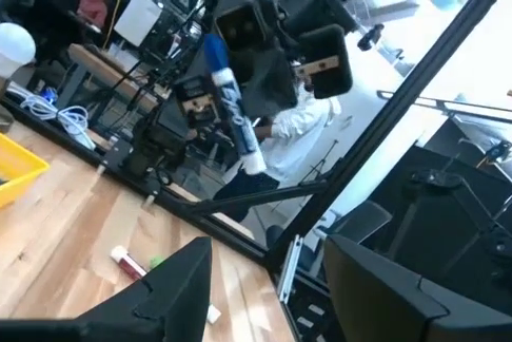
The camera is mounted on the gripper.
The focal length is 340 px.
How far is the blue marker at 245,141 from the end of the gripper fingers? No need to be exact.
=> That's about 19 centimetres.
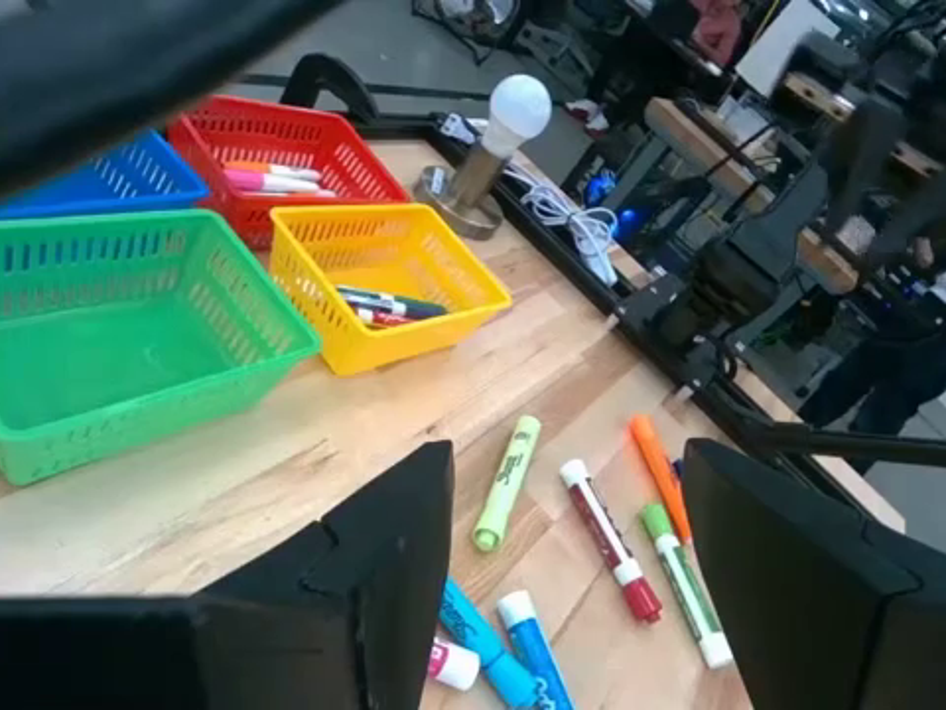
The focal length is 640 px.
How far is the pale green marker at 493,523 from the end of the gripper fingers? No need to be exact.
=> That's about 29 centimetres.
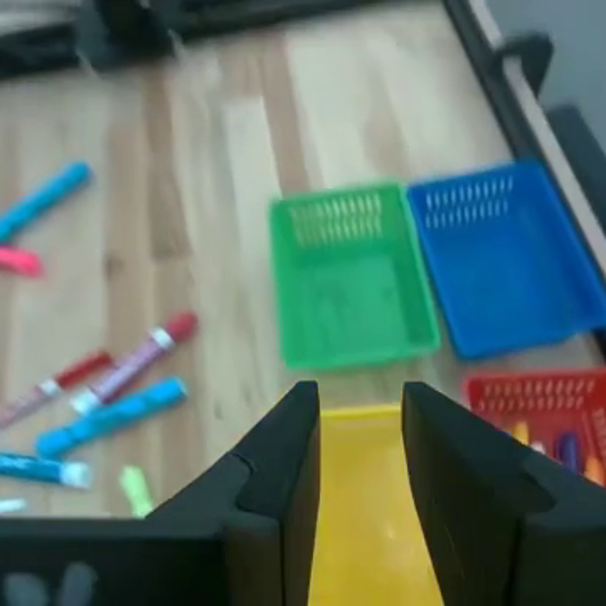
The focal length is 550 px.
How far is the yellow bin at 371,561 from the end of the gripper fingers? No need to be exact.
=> That's about 31 centimetres.
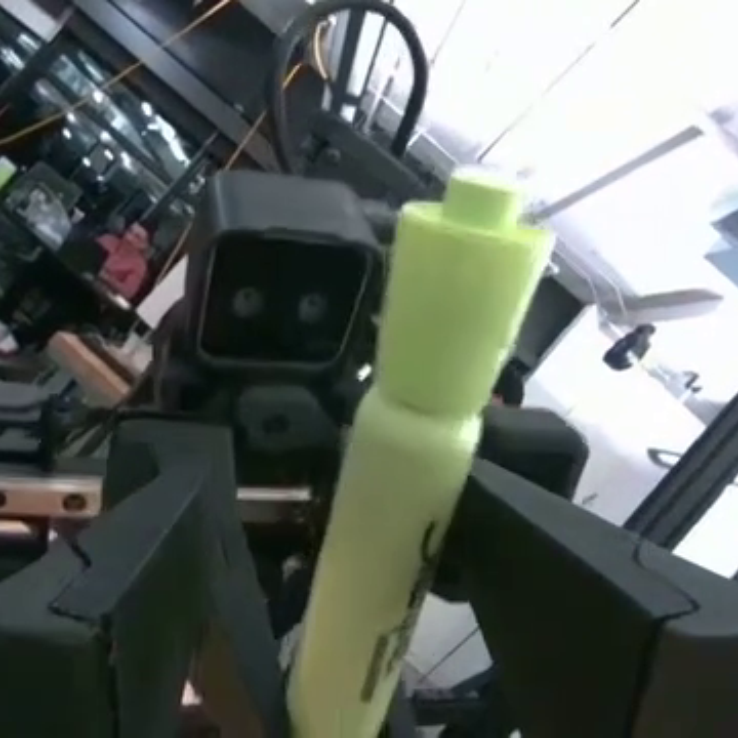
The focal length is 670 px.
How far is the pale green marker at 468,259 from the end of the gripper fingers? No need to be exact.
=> That's about 5 centimetres.
